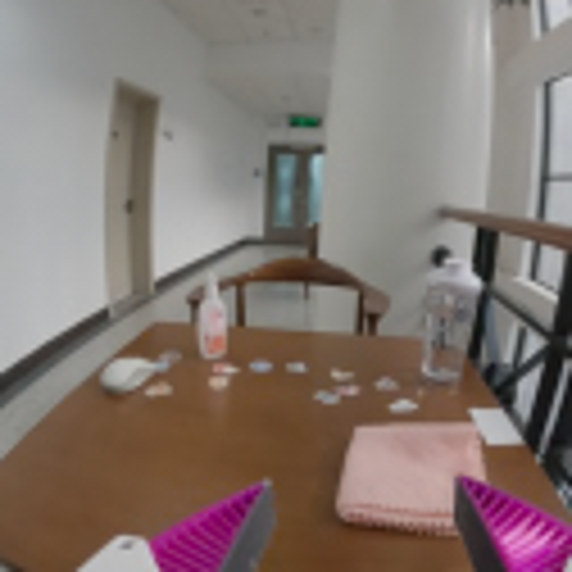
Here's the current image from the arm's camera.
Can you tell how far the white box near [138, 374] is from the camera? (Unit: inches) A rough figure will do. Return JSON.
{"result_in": 24}
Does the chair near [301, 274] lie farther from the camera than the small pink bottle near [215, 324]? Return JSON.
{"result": true}
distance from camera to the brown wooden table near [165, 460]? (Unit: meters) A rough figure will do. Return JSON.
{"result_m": 0.43}
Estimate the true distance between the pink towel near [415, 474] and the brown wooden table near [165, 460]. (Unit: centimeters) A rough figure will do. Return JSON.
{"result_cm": 29}
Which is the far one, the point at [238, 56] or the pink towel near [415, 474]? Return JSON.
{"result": "point at [238, 56]"}
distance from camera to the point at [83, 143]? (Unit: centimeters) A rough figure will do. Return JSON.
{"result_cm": 272}
